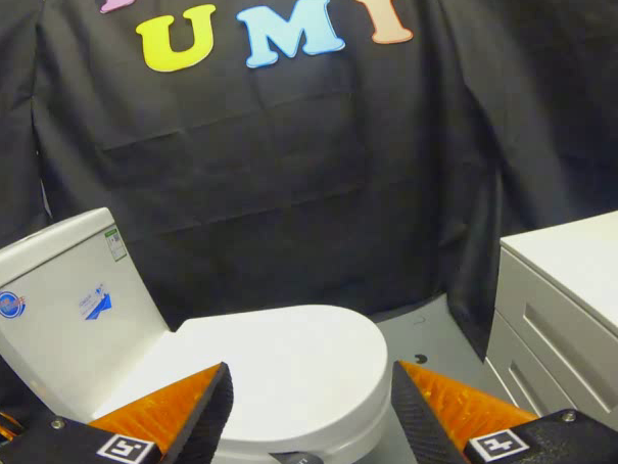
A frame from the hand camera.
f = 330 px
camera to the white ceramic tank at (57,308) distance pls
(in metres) 0.386 m
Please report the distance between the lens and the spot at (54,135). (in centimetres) 94.6 cm
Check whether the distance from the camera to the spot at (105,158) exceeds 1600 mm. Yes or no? no
